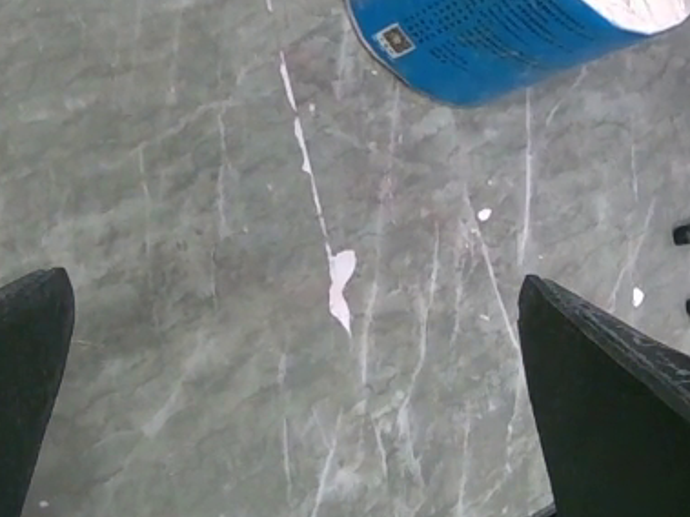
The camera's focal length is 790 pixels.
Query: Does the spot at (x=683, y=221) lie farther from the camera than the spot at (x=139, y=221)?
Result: yep
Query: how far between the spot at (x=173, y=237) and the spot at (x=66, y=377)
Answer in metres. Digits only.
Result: 0.060
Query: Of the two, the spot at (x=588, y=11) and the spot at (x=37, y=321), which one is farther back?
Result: spot at (x=588, y=11)
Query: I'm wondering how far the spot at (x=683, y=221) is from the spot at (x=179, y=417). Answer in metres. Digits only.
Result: 0.300
